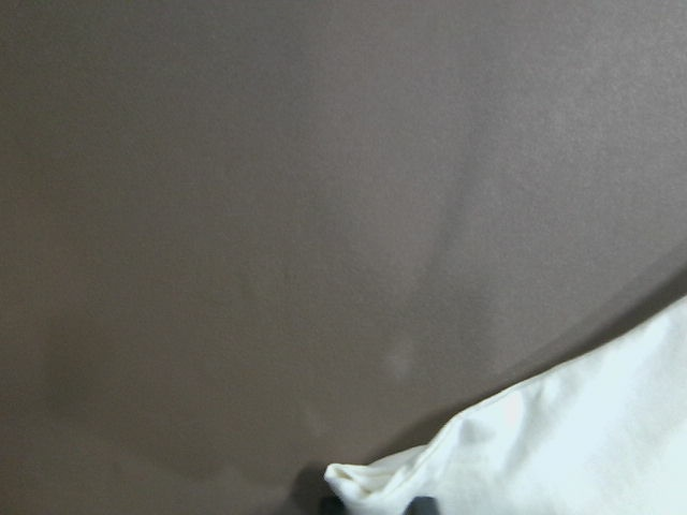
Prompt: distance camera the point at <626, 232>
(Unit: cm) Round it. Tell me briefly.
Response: The camera is separated from the point at <626, 232> by 17 cm.

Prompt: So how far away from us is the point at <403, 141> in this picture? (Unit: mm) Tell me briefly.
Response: The point at <403, 141> lies at roughly 160 mm from the camera.

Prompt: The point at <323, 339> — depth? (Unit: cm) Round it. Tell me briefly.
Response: The depth of the point at <323, 339> is 16 cm.

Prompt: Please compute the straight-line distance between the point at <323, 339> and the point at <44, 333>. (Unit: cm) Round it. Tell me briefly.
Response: The point at <323, 339> and the point at <44, 333> are 9 cm apart.

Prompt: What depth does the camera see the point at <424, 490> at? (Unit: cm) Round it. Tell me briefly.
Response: From the lens, the point at <424, 490> is about 15 cm away.

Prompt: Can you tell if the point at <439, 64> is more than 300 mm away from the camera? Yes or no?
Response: No

